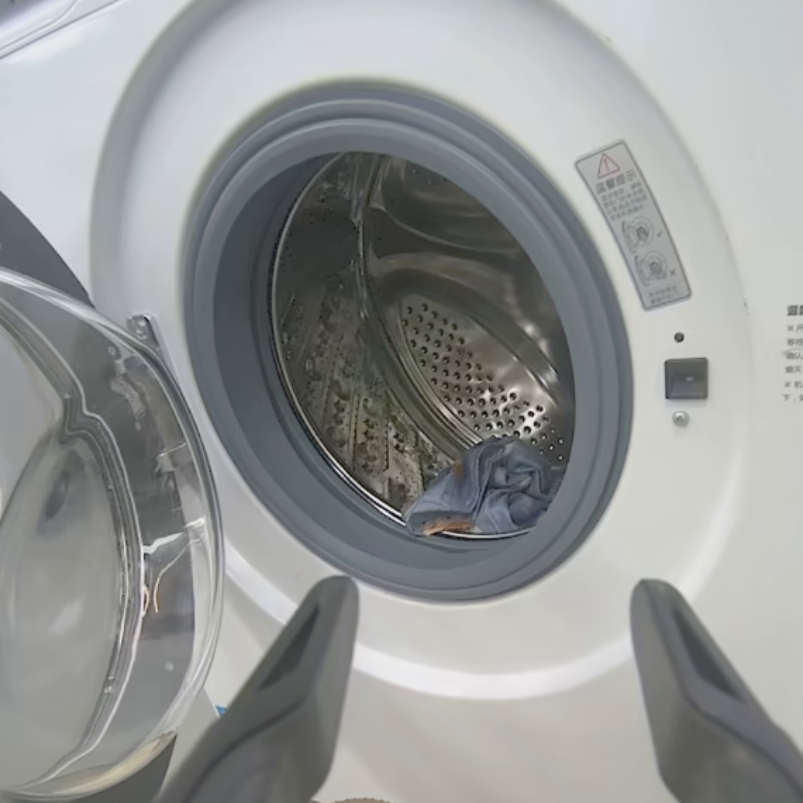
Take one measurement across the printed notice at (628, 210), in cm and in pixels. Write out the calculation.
Physical size ≈ 8.0 cm
Edge pixels: (600, 151), (673, 304)
Apparent size = sqrt((673 - 600)^2 + (304 - 151)^2) = 170 px
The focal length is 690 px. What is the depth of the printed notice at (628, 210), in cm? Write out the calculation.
Depth = focal length * physical size / apparent size = 690 * 8.0 / 170 = 32.5 cm
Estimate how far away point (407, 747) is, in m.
0.56
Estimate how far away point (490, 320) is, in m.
0.72
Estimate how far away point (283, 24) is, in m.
0.35
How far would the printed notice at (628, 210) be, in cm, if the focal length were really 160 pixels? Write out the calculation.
Depth = focal length * physical size / apparent size = 160 * 8.0 / 170 = 7.5 cm
